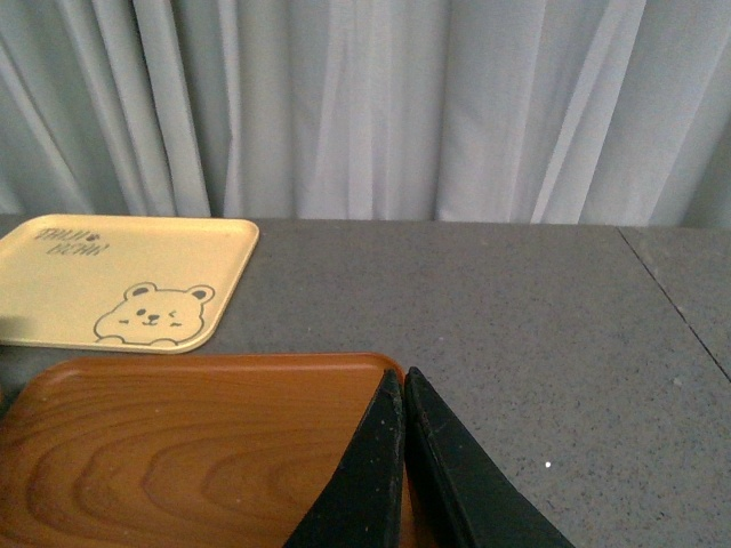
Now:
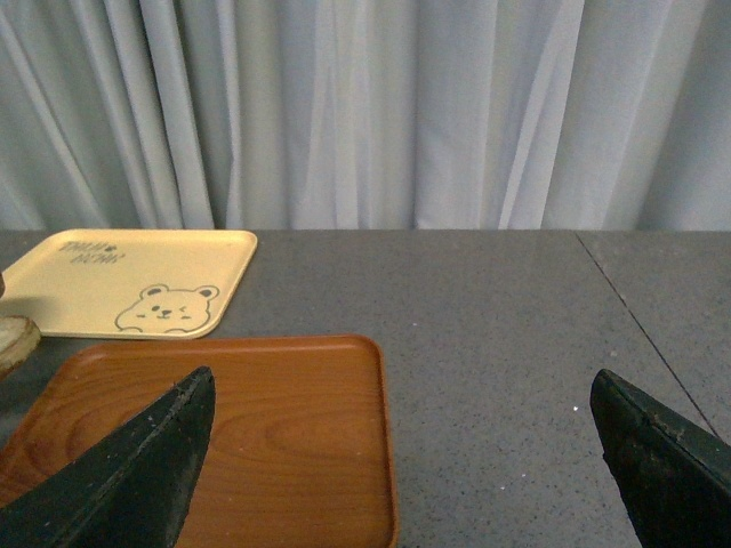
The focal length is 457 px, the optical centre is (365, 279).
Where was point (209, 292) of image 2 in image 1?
[203, 294]
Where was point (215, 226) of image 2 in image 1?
[211, 214]
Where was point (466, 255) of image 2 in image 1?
[496, 253]
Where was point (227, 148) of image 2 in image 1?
[226, 126]
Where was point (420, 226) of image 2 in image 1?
[443, 218]
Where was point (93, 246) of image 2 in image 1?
[73, 234]
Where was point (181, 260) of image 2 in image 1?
[172, 254]
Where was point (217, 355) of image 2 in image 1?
[212, 374]
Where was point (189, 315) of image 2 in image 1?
[179, 322]
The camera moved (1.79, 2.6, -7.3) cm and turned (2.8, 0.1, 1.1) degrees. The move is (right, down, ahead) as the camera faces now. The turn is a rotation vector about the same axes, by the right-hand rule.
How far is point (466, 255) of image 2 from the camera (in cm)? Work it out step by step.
Match in image 1: (496, 253)
Lens distortion: small
With the camera's turn undone = (496, 253) rotated by (-2.8, -0.1, -1.1) degrees = (495, 273)
Shift in x = 495 - 466 = 29 px
Pixels from centre = 495 - 365 = 130 px
Depth = (focal length · move right - pixels from centre · move ahead) / shift = (457 · 1.79 - 130 · (-7.3)) / 29 = (818.03 - (-949)) / 29 = 1767.03 / 29 = 60.9 cm
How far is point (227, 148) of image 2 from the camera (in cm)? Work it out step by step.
Match in image 1: (226, 126)
Lens distortion: small
With the camera's turn undone = (226, 126) rotated by (-2.8, -0.1, -1.1) degrees = (225, 153)
Shift in y = 153 - 148 = 5 px, too small to triangulate
Estimated depth ≈ 62.5 cm
